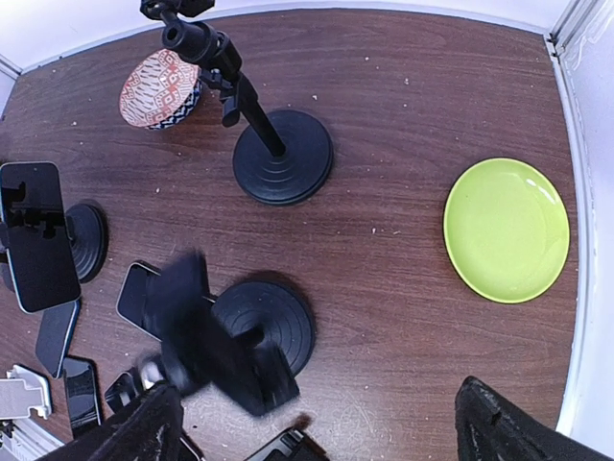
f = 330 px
To reach the dark phone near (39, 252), what x, y, z offset in centimeters should be added to the fingertip position? Axes are the camera's: x right, y down, z forward.
(-26.3, -3.1, 14.5)

